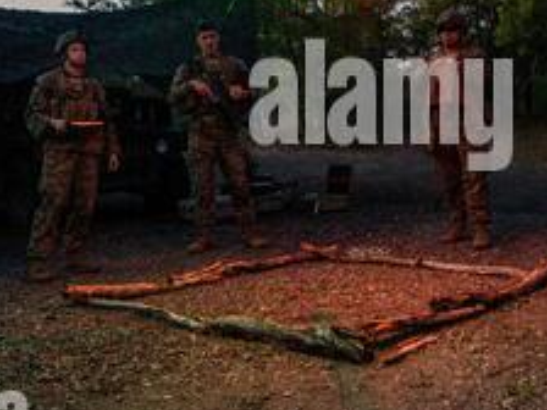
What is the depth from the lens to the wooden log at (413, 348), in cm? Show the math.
Opposite edges: (379, 363), (440, 334)
Real span parallel to the image plane ≈ 41.8 cm
Apparent span = √((440 - 379)² + (363 - 334)²) = 68 px
Focal length ≈ 720 px
Depth = focal length × real span / apparent span = 720 × 41.8 / 68 = 442.6 cm
